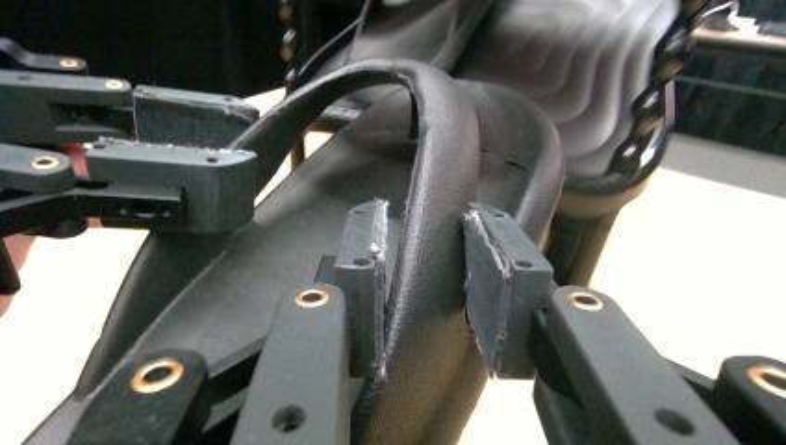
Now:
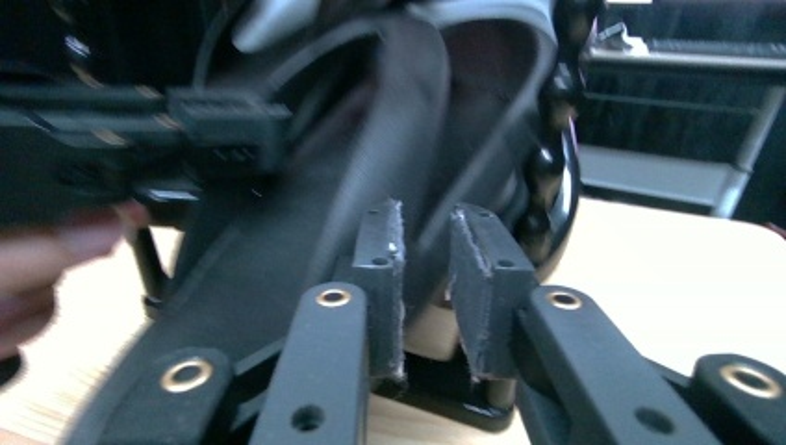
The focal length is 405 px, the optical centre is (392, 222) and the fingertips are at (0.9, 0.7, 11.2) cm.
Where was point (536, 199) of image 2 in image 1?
[636, 134]
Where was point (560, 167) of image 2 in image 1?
[662, 111]
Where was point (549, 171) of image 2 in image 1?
[652, 112]
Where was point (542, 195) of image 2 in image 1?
[640, 130]
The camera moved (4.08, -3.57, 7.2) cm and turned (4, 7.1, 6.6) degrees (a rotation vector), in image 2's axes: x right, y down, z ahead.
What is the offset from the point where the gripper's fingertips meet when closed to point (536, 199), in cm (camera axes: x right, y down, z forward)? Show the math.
In image 1: (636, 134)
Lens distortion: small
Without the rotation = (636, 134) rotated by (-4, -7.1, -6.6) degrees = (560, 145)
Disparity in y = 145 − 199 = -54 px
Pixels from centre = 145 − 222 = -77 px
Depth = (focal length × move down − pixels from centre × move ahead) / disparity = (405 × (-3.57) − (-77) × 7.2) / (-54) = (-1445.85 − (-554.4)) / (-54) = -891.45 / (-54) = 16.5 cm
Right of the camera = (x − centre x) × depth / focal length = (536 − 392) × 16.5 / 405 = 5.9 cm
Down from the camera = (y − centre y) × depth / focal length = (199 − 222) × 16.5 / 405 = -0.9 cm
From the fingertips = (right, down, depth) − fingertips = (5.9, -0.9, 16.5) − (0.9, 0.7, 11.2) = (5.0, -1.6, 5.3) cm
Is that point where the fingertips would close? no
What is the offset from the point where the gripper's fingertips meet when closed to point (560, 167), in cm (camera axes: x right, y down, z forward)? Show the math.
In image 1: (662, 111)
Lens distortion: small
Without the rotation = (662, 111) rotated by (-4, -7.1, -6.6) degrees = (579, 122)
Disparity in y = 122 − 167 = -45 px
Pixels from centre = 122 − 222 = -100 px
Depth = (focal length × move down − pixels from centre × move ahead) / disparity = (405 × (-3.57) − (-100) × 7.2) / (-45) = (-1445.85 − (-720)) / (-45) = -725.85 / (-45) = 16.1 cm
Right of the camera = (x − centre x) × depth / focal length = (560 − 392) × 16.1 / 405 = 6.7 cm
Down from the camera = (y − centre y) × depth / focal length = (167 − 222) × 16.1 / 405 = -2.2 cm
From the fingertips = (right, down, depth) − fingertips = (6.7, -2.2, 16.1) − (0.9, 0.7, 11.2) = (5.8, -2.9, 4.9) cm
Is that point where the fingertips would close? no
